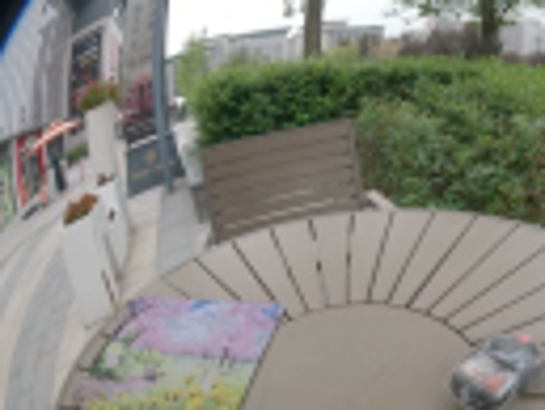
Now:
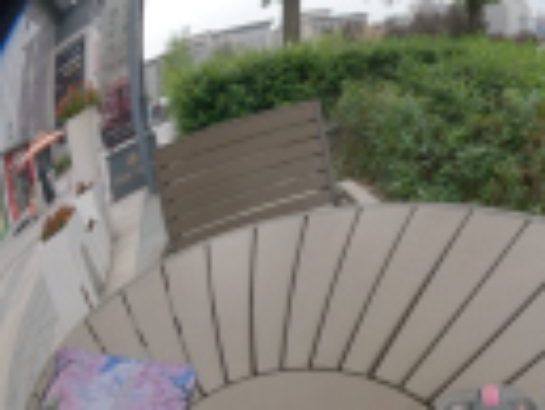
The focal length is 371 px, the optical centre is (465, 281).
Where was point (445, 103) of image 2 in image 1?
[458, 124]
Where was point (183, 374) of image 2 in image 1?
[273, 306]
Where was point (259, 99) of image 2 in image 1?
[281, 109]
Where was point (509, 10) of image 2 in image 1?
[524, 30]
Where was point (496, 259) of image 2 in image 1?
[490, 249]
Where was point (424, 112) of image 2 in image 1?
[438, 132]
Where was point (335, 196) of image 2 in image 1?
[361, 203]
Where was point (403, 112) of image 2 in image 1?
[418, 131]
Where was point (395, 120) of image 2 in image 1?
[410, 138]
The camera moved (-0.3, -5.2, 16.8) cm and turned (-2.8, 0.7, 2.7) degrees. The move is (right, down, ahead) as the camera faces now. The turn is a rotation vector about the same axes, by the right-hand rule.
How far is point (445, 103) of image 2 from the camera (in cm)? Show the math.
Same point in image 1: (458, 124)
Lens distortion: too large to triangulate
Estimated depth ≈ 242.3 cm
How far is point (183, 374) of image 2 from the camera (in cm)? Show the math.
Same point in image 1: (273, 306)
Lens distortion: too large to triangulate
Estimated depth ≈ 22.8 cm
